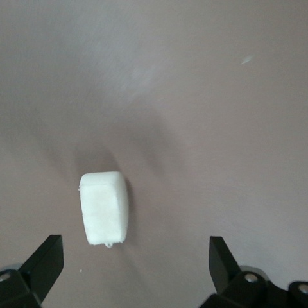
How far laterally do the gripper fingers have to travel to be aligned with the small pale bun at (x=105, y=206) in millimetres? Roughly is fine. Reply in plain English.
The horizontal offset in the image from the tool tip to the small pale bun at (x=105, y=206) is 26 mm left.
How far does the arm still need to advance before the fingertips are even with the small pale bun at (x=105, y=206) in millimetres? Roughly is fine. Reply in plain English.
Moving straight along its axis, the tool tip reaches the level of the small pale bun at (x=105, y=206) after 33 mm.
